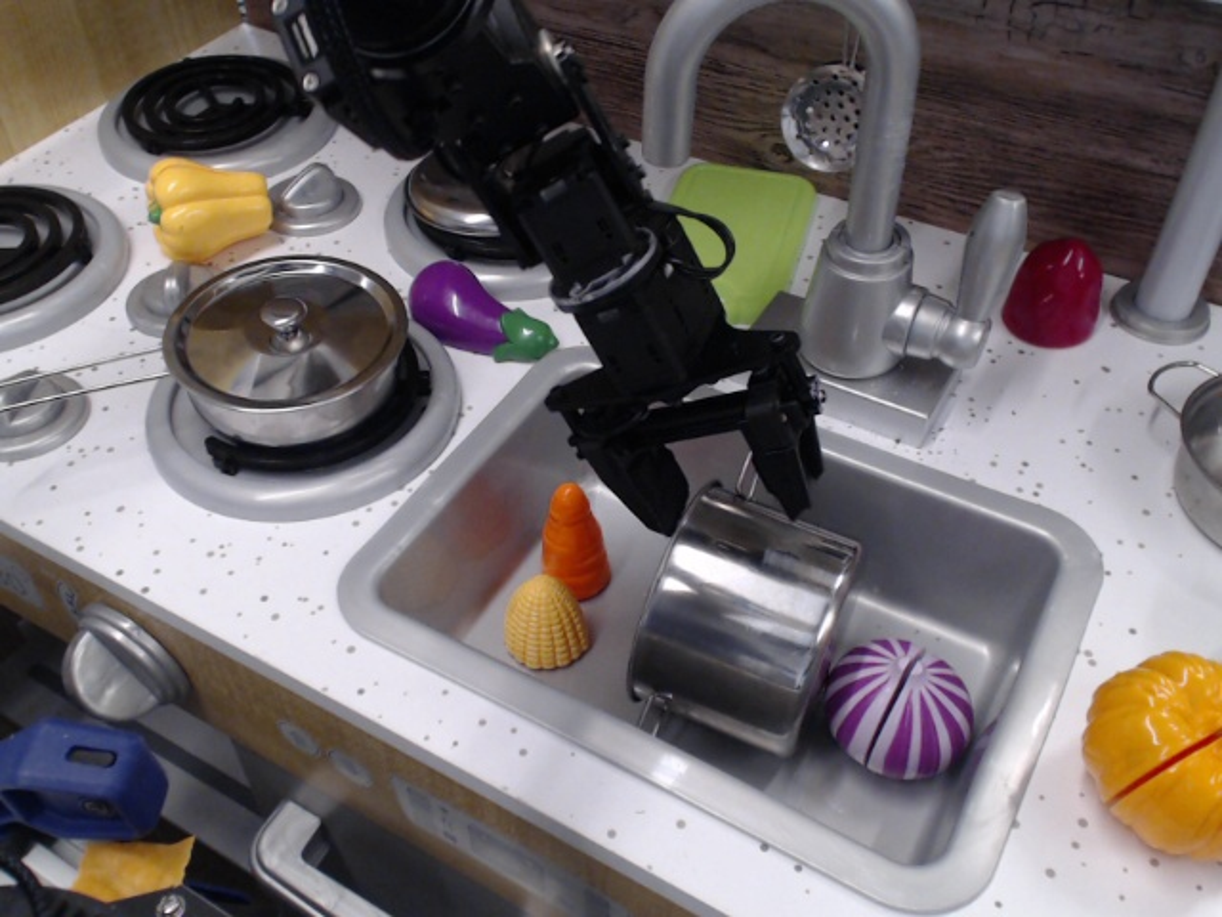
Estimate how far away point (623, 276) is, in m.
0.366
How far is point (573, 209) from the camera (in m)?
0.361
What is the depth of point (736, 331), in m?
0.400
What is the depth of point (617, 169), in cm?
36.1
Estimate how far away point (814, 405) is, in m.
0.386
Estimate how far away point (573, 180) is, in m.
0.356
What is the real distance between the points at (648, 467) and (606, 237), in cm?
10.3
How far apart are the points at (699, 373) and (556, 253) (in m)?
0.064
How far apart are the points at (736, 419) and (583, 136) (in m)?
0.108
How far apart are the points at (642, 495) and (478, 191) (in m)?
0.133
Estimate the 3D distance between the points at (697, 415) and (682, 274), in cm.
4.9
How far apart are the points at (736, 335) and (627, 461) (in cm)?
6.3
